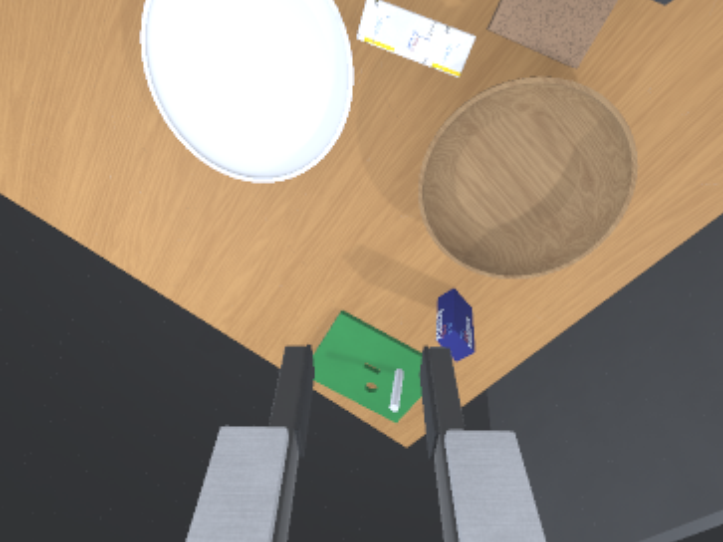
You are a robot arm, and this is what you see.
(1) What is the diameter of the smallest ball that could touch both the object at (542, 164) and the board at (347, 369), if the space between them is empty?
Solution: 153 mm
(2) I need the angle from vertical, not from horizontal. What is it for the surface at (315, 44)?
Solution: 89 deg
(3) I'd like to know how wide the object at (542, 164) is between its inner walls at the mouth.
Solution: 169 mm
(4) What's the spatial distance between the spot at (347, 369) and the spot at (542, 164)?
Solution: 338 mm
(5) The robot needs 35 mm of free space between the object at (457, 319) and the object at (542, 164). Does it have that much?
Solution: yes
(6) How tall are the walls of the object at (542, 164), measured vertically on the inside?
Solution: 40 mm
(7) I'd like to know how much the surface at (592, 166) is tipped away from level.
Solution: 35 deg
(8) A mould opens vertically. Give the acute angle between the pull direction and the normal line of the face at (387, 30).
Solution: 0 deg
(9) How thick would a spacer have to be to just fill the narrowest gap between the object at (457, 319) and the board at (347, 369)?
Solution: 69 mm
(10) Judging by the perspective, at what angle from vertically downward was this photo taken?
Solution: 31 deg
